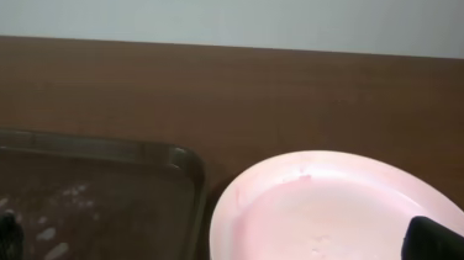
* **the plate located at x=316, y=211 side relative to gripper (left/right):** right
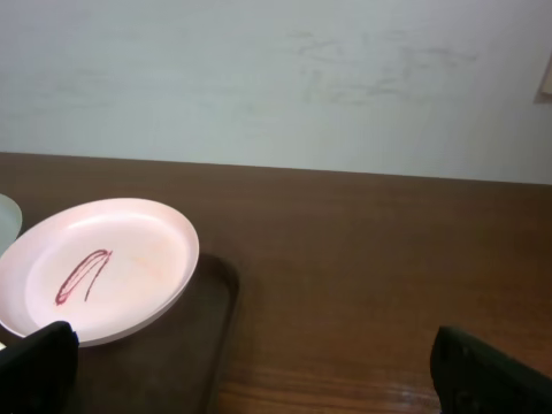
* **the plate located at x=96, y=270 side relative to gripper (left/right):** left
